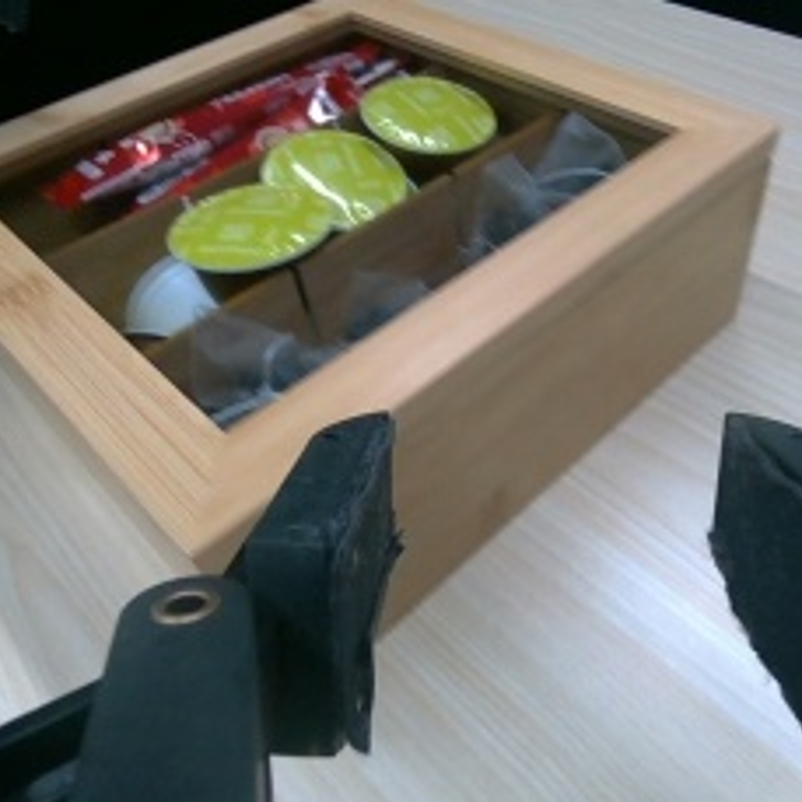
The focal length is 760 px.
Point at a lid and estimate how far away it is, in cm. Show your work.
Location: (425, 113)
Opposite edges: (362, 115), (492, 115)
Apparent size = 492 − 362 = 130 px
Physical size ≈ 5.2 cm
Depth = focal length × physical size / apparent size = 760 × 5.2 / 130 = 30.4 cm
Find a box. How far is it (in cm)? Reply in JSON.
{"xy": [555, 323], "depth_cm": 21.5}
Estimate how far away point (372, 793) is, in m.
0.204
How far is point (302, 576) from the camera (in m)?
0.070
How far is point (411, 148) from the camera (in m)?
0.290
